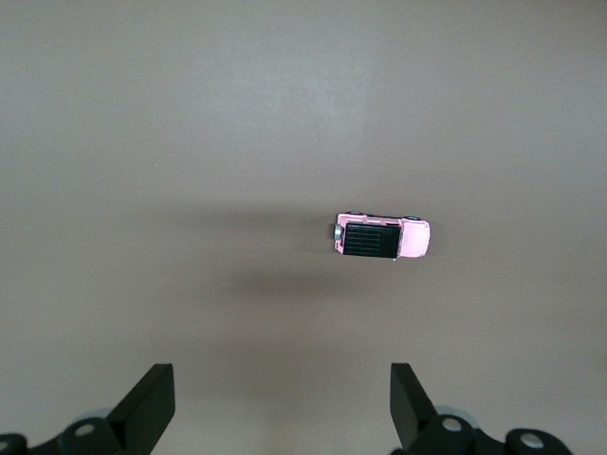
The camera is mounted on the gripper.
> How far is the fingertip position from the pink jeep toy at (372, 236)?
0.317 m
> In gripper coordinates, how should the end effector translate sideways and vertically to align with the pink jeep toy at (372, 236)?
right: 0.092 m and up: 0.030 m
